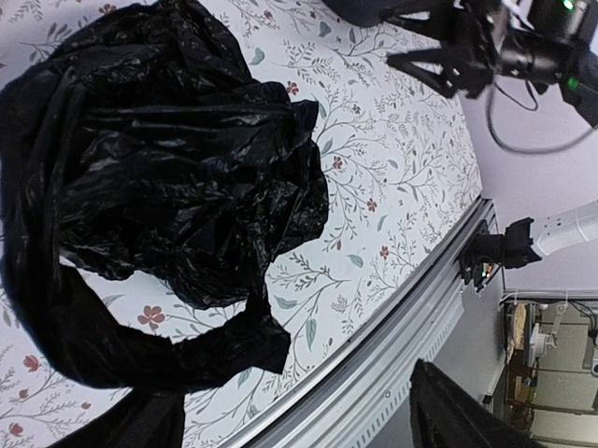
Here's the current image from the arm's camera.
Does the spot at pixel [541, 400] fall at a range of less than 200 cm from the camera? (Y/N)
N
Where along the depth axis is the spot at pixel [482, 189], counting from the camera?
69.4 cm.
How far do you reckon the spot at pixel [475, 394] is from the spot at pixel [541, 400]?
Around 466.3 cm.
